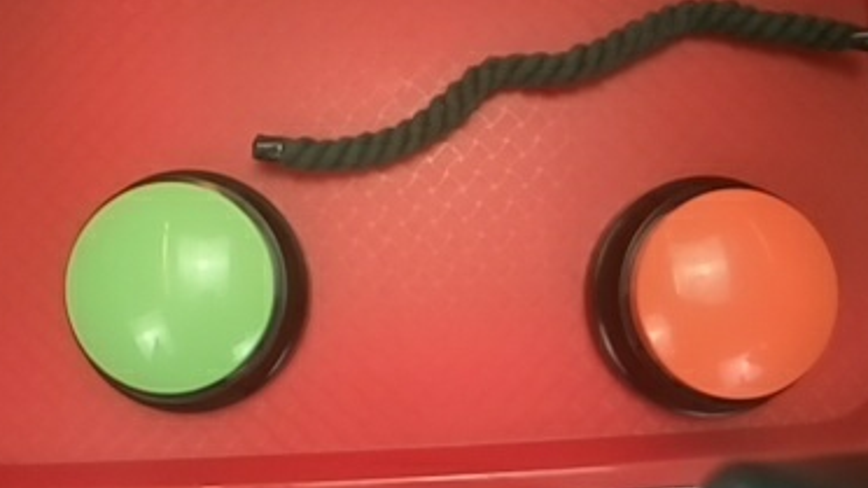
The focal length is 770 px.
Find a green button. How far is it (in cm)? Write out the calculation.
Pixel: (173, 295)
Edges: (105, 372), (238, 201)
Span in the image = sqrt((238 - 105)**2 + (372 - 201)**2) = 217 px
True span ~ 7.1 cm
Depth = focal length * true span / span in the image = 770 * 7.1 / 217 = 25.2 cm
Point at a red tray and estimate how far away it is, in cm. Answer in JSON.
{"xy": [404, 444], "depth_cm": 28.4}
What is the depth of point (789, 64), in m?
0.296
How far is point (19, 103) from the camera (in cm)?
28.9
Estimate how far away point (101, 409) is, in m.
0.282
